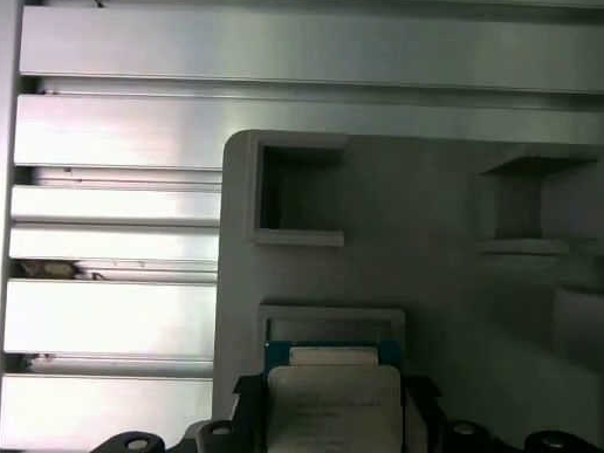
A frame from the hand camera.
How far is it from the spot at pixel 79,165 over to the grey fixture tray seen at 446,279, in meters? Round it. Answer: approximately 0.16 m
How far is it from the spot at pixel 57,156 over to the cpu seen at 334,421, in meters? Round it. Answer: approximately 0.16 m
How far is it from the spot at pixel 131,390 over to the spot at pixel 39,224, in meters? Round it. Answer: approximately 0.08 m
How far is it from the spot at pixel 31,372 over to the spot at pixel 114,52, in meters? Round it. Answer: approximately 0.14 m
